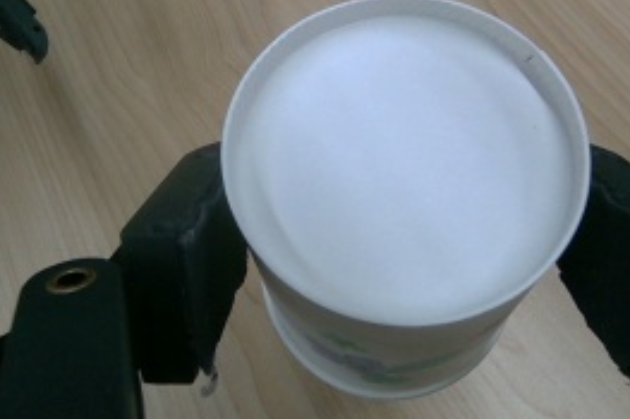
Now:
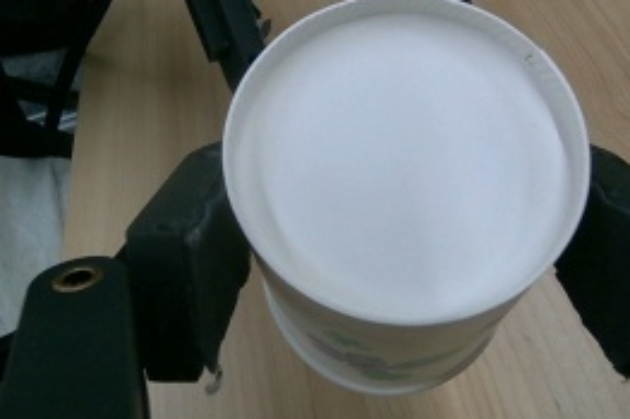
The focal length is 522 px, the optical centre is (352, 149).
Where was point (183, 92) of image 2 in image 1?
out of view
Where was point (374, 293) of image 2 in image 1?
moved
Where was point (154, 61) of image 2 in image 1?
out of view
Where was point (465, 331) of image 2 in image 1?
on the gripper
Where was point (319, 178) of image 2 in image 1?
moved
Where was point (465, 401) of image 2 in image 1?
hidden
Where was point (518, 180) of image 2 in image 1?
moved
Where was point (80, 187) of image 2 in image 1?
out of view
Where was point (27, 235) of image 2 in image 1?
out of view
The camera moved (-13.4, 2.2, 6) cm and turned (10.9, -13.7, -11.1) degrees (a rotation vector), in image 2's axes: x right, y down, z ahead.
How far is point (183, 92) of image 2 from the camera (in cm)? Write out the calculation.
Same point in image 1: out of view, so can't triangulate
Depth ≈ 33.9 cm
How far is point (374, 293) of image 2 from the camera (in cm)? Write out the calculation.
Same point in image 1: it moved, so can't triangulate
Depth ≈ 7.4 cm
